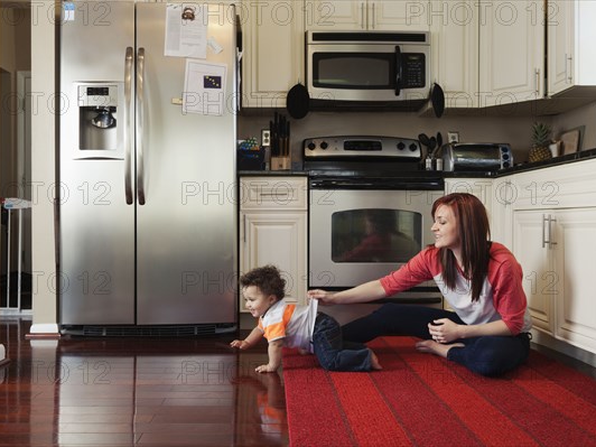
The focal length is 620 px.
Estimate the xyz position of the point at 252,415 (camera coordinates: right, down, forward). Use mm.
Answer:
(-136, 575, 1863)

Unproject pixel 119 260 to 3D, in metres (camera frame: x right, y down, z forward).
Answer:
(-0.92, 0.19, 3.18)

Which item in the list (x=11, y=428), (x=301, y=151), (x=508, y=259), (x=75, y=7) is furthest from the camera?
(x=301, y=151)

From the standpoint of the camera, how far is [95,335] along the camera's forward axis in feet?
10.5

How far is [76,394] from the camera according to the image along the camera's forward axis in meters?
2.09

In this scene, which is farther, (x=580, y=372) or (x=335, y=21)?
(x=335, y=21)

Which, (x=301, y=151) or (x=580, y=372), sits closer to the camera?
(x=580, y=372)

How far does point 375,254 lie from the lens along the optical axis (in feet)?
11.1

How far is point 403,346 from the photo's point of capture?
2.83 meters

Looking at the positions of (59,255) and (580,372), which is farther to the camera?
(59,255)

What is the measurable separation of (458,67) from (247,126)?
4.31ft

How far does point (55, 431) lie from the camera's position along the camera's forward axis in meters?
1.71

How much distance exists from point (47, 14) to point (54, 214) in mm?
1032

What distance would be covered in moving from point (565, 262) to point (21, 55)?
4781mm

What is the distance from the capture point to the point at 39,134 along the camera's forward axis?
3.20 m

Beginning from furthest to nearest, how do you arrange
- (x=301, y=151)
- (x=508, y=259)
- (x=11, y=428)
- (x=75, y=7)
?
1. (x=301, y=151)
2. (x=75, y=7)
3. (x=508, y=259)
4. (x=11, y=428)

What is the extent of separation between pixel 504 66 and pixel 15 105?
4138 millimetres

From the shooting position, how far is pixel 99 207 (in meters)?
3.17

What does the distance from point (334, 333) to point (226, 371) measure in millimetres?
453

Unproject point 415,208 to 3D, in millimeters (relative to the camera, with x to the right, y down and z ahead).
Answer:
(631, -79, 3361)

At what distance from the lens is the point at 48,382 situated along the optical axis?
7.39 feet

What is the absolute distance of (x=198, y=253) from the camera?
3.20 meters

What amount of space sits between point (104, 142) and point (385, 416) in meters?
2.12
